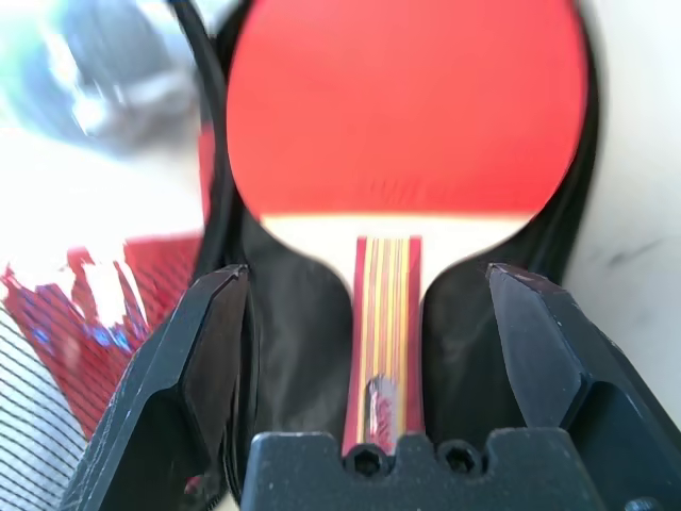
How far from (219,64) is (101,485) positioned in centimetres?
17.8

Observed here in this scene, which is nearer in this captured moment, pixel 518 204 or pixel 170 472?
pixel 170 472

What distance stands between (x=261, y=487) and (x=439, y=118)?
0.471 feet

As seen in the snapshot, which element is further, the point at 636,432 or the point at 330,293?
the point at 330,293

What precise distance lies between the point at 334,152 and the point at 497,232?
0.069 meters

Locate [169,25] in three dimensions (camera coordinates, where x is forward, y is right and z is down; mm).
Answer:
(186, -74, -103)

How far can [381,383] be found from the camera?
5.70 inches

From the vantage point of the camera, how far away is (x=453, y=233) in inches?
5.94

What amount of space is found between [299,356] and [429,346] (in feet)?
0.159

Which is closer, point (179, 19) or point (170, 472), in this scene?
point (170, 472)

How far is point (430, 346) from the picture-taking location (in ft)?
0.487

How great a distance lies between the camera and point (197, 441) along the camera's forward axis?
3.16 inches

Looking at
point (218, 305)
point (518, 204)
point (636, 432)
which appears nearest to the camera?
point (636, 432)

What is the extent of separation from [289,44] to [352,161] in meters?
0.062

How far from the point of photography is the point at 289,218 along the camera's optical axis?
165 millimetres

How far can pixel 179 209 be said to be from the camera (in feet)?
0.610

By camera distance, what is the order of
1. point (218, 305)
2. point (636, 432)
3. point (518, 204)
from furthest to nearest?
point (518, 204) > point (218, 305) > point (636, 432)

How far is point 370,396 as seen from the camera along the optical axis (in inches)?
5.69

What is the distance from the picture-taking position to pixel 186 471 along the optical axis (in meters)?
0.080

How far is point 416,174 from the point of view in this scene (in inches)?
6.24

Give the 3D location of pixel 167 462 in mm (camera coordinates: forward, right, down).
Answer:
(73, -30, 37)

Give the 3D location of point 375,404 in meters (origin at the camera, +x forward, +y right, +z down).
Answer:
(0.144, 0.014, 0.051)
